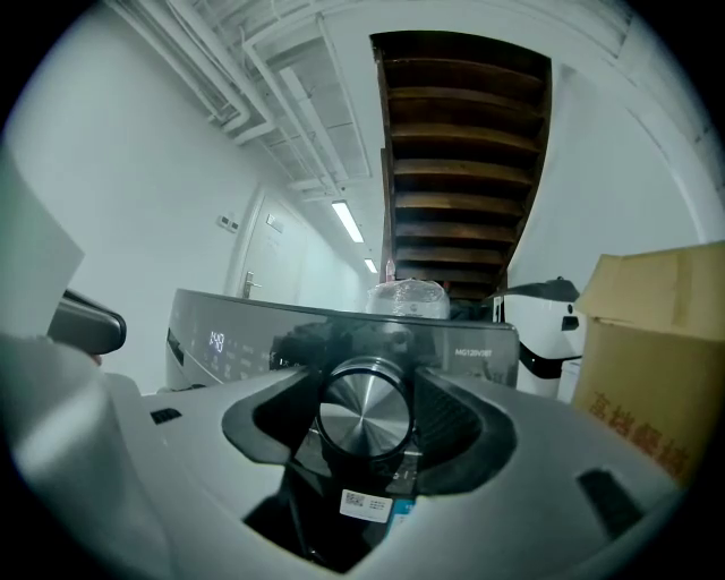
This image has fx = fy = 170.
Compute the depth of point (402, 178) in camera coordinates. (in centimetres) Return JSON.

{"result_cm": 119.2}

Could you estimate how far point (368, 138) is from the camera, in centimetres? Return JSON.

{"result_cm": 126.0}

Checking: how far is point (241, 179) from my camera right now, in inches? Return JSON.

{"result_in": 50.0}

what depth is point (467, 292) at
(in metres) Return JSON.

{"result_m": 1.877}

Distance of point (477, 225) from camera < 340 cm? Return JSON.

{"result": true}

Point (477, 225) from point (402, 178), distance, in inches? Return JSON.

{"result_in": 32.5}

